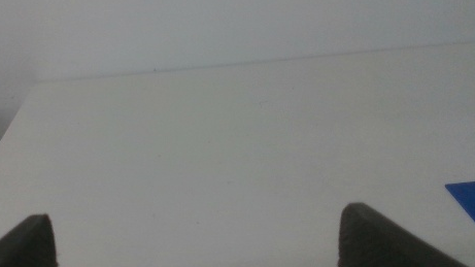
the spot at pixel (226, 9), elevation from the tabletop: 80 millimeters
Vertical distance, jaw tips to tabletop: 158 millimeters
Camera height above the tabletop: 244 millimeters
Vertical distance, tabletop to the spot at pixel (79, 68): 20 millimeters
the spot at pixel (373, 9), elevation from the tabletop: 61 millimeters
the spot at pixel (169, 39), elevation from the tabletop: 48 millimeters
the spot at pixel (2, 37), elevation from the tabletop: 71 millimeters
